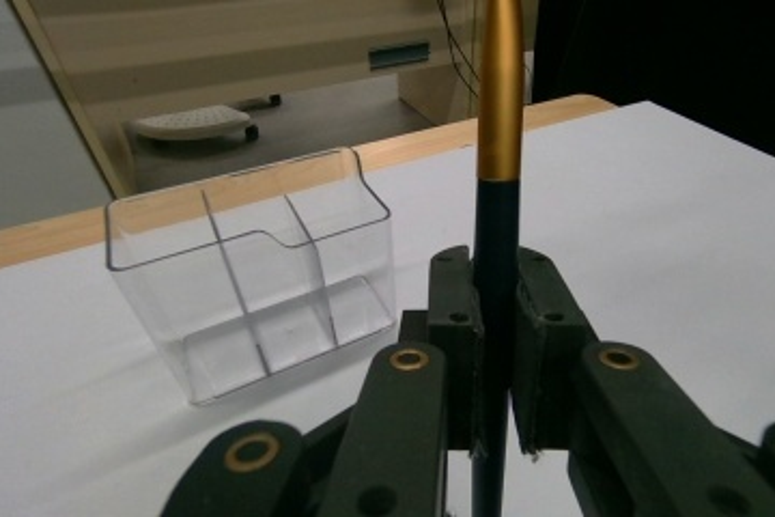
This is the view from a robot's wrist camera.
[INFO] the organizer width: 4.9 inches
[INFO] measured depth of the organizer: 8.5 inches
